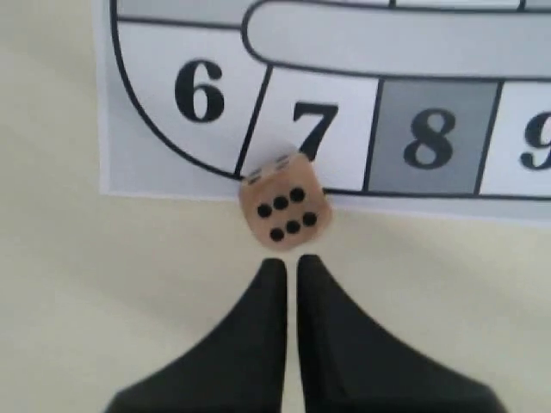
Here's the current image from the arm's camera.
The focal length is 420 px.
Report the depth value at the spot at pixel (106, 370). Reply in plain English. -> Maybe 20.8 centimetres.
Please identify which of the spot at pixel (269, 297) and the spot at pixel (372, 238) is nearest the camera. Reply in plain English. -> Should be the spot at pixel (269, 297).
depth from camera for the spot at pixel (442, 53)
Reply in plain English. -> I'd say 16.2 centimetres.
How far is the spot at pixel (269, 297) away from the spot at pixel (481, 107)? Reply in plain English. -> Around 12.6 centimetres, point to point.
From the camera, how far is the spot at pixel (481, 107)? Reply in plain English. -> Close to 16.9 centimetres.
Tell me how far into the scene the spot at pixel (55, 299) sits, measured from the camera. Reply in plain English. -> Roughly 19.7 centimetres from the viewpoint.
What's the distance from my viewpoint to the spot at pixel (40, 184)? Reply in plain English. -> I'd say 18.1 centimetres.
